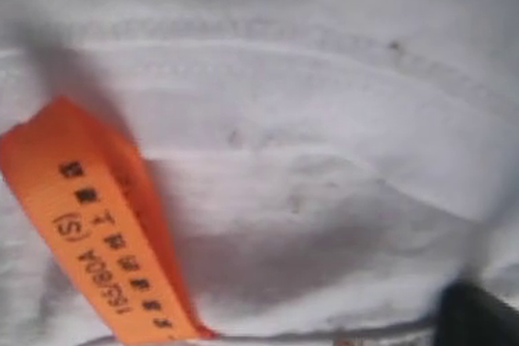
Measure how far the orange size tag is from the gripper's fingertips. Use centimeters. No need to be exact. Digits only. 3
